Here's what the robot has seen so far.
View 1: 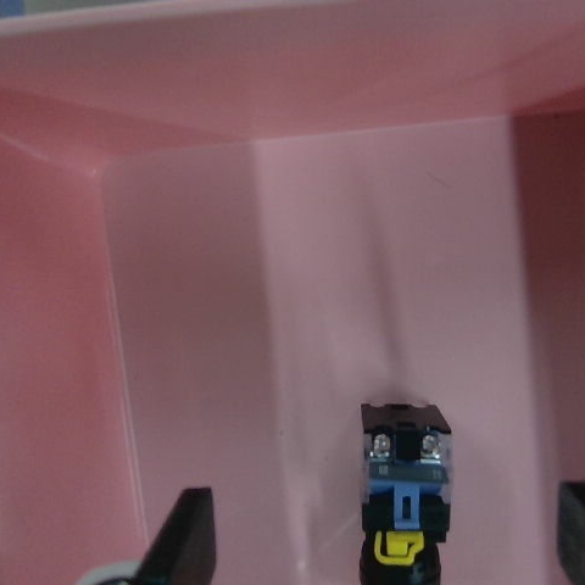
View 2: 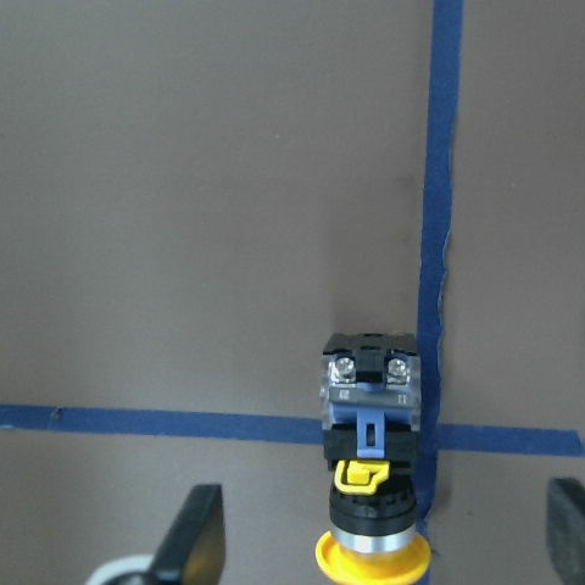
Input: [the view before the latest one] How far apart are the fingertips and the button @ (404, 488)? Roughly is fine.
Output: ~3 cm
